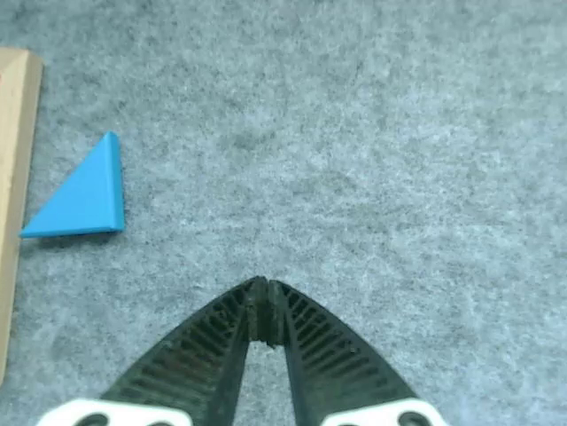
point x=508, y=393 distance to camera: 14 centimetres
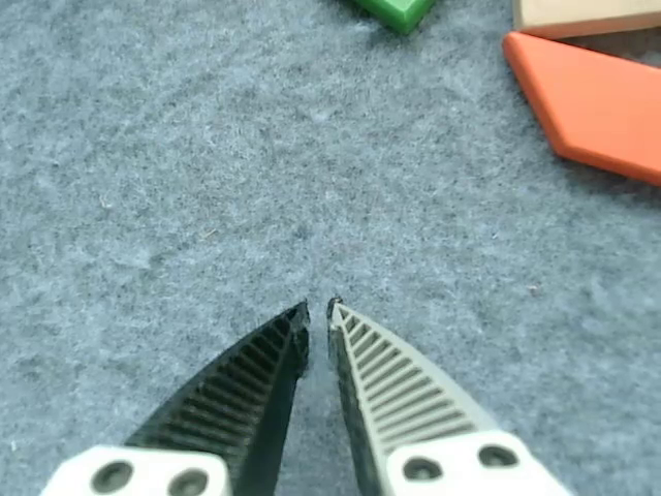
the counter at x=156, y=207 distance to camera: 14 centimetres
